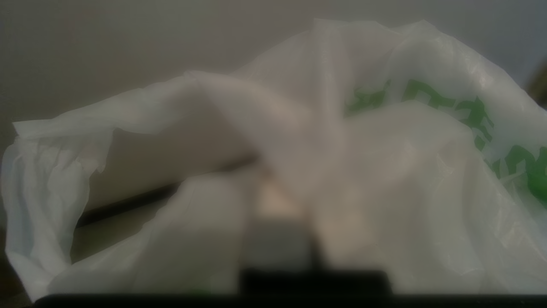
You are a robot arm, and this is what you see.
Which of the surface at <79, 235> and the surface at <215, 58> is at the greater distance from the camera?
surface at <79, 235>
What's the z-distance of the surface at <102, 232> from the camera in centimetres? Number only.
83.8
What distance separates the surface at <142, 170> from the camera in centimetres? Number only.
82.0
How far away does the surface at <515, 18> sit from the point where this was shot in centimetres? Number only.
99.9
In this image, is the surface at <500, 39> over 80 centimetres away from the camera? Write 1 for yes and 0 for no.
1
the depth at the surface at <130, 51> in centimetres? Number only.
58.9
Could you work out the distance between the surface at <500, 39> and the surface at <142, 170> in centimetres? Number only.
137.8
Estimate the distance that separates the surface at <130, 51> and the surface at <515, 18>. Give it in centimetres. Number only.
128.4
